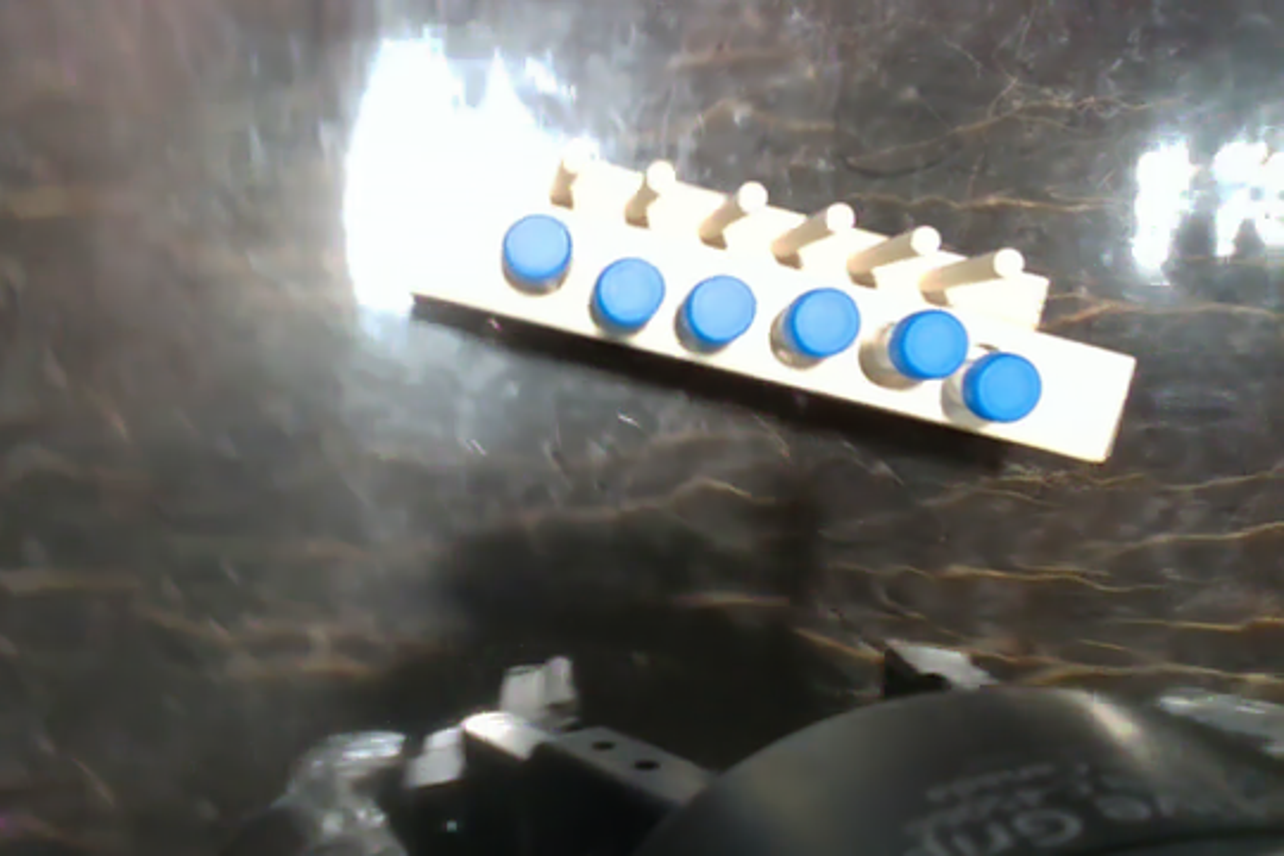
sensor-to-blue cap at column 928, row 343 distance (inches): 12
